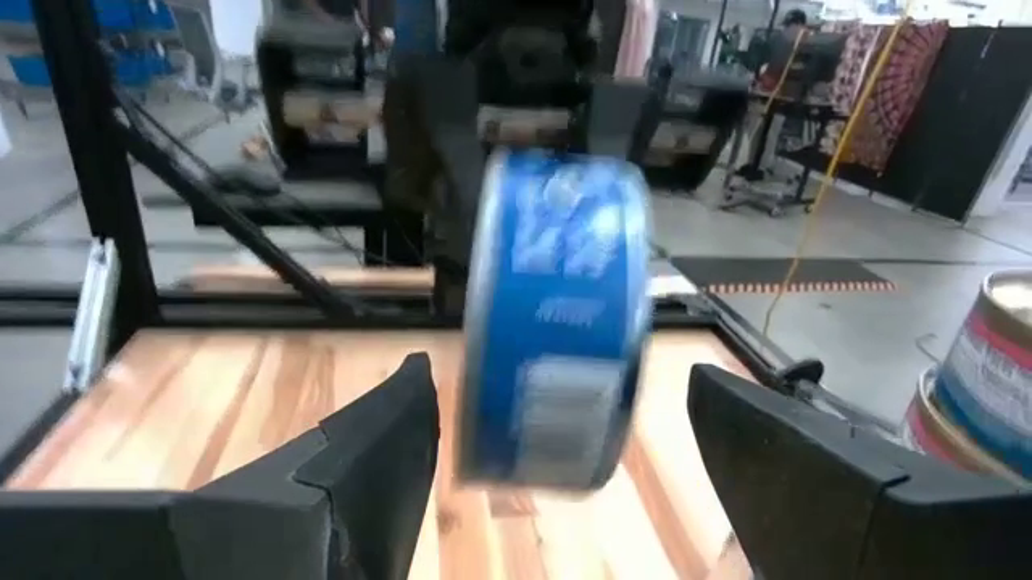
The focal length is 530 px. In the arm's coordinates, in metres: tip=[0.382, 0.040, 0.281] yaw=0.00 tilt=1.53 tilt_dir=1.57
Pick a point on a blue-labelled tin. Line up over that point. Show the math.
Blue-labelled tin: pixel (553, 242)
Where the gripper would land: (574, 382)
Error right in the picture ≈ -0.007 m
Error up in the picture ≈ 0.006 m
Picture right, in the arm's axes = (cos(yaw), sin(yaw)) = (cos(0.00), sin(0.00)) = (1.000, 0.000)
Picture up, in the arm's axes = (-sin(yaw), cos(yaw)) = (0.000, 1.000)
Move = error right × picture right + error up × picture up = -0.007 × (1.000, 0.000) + 0.006 × (0.000, 1.000) = (-0.007, 0.006) m
Goal = tip + move = (0.382, 0.040) + (-0.007, 0.006) = (0.375, 0.046) m
Length of the move = √((-0.007)² + 0.006²) = 0.009 m
Already lined up (within 0.02 m)? 0.009 < 0.02, so yes
